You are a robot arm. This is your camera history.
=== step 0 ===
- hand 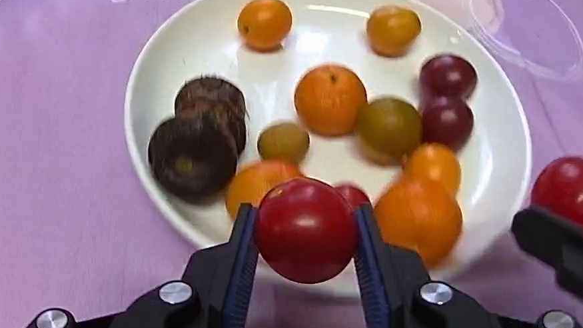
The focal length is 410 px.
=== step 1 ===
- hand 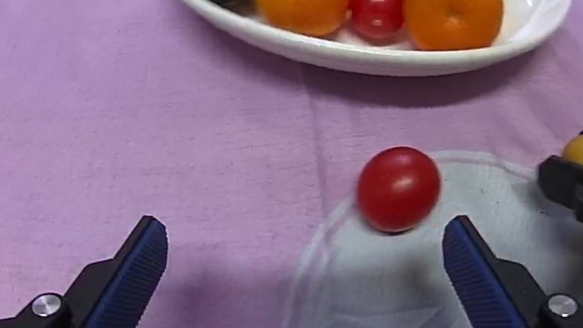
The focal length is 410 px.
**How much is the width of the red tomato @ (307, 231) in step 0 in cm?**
2.7 cm

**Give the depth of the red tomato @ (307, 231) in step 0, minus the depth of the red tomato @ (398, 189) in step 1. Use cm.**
-3.3 cm

